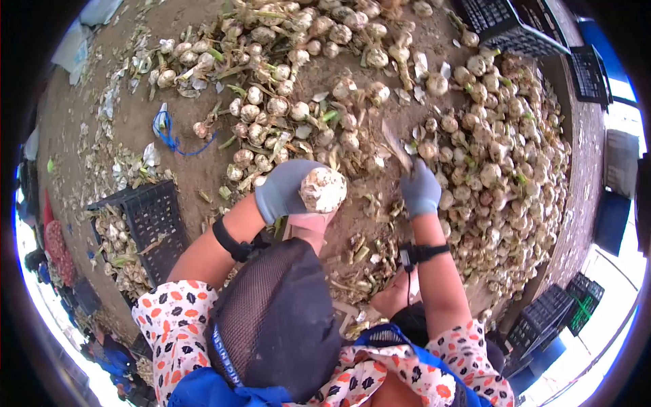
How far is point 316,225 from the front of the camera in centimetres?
50.0

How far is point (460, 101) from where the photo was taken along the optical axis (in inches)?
18.70

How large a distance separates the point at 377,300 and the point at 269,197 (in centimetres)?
52.1

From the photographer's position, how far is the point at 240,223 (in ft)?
0.975

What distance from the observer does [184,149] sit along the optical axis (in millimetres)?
484

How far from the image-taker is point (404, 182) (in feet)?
1.427

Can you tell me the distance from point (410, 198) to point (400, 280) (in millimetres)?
300

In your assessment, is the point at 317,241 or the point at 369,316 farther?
the point at 369,316

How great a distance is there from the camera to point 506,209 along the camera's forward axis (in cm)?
46.1

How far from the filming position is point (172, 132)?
18.43 inches

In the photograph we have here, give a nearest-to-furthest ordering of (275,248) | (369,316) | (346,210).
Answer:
(275,248) → (346,210) → (369,316)

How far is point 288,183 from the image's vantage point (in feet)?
0.983

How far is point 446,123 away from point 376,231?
36.1 centimetres

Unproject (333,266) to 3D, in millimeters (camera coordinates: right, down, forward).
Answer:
(-3, 184, 614)

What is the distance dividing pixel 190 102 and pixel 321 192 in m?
0.534

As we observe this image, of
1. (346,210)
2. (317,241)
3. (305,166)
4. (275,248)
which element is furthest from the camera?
(346,210)

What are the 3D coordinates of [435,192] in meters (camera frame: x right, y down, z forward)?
(0.219, -0.029, 0.418)

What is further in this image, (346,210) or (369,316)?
(369,316)

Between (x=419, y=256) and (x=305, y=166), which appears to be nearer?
(x=305, y=166)

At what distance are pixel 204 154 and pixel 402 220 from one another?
0.602 m

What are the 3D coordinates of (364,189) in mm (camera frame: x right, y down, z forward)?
(74, -39, 512)

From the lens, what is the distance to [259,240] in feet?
1.116

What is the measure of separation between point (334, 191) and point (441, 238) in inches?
10.15
